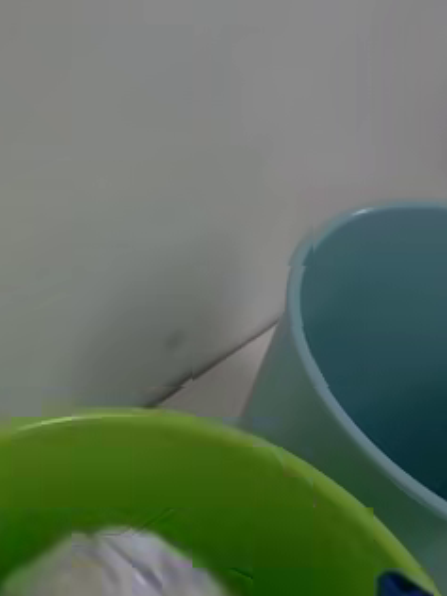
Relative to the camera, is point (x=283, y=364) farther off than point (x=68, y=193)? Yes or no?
No

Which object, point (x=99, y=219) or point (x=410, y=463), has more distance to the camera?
Point (x=410, y=463)

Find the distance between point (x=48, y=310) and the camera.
About 34.8 centimeters

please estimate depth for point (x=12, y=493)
About 19.8 centimeters

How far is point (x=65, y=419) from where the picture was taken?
About 19.2 centimeters

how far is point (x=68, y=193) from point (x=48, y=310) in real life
About 6.4 centimeters

